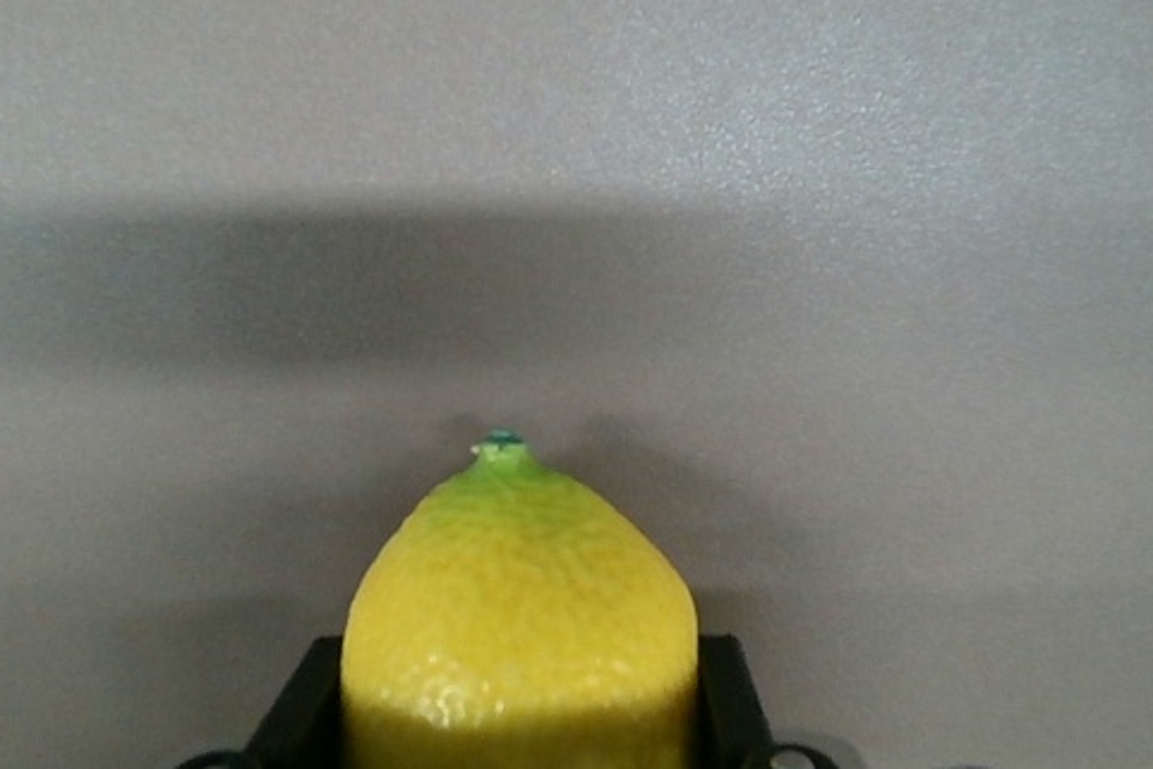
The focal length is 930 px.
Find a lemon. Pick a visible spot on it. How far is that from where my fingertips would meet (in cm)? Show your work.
Where the fingertips would meet: pixel (527, 674), depth ~ 16.4 cm
Lemon: pixel (521, 631), depth ~ 12.9 cm
Forward = object depth - fingertip depth = 12.9 - 16.4 = -3.5 cm
Right of the fingertips ~ 0.2 cm
Down from the fingertips ~ -1.9 cm
Total distance = sqrt(forward**2 + right**2 + down**2) = sqrt((-3.5)**2 + 0.2**2 + (-1.9)**2) = 4.0 cm
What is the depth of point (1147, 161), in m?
0.164
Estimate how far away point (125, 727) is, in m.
0.184
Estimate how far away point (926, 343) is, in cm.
17.0
